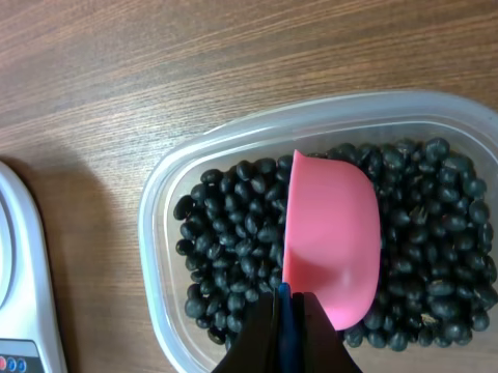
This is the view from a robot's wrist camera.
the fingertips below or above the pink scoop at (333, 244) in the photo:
below
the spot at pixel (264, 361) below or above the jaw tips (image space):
below
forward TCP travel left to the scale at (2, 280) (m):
0.132
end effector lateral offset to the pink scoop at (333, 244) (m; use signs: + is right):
0.016
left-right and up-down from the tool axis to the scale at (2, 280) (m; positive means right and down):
(-0.224, 0.103)
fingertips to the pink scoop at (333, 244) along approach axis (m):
0.029
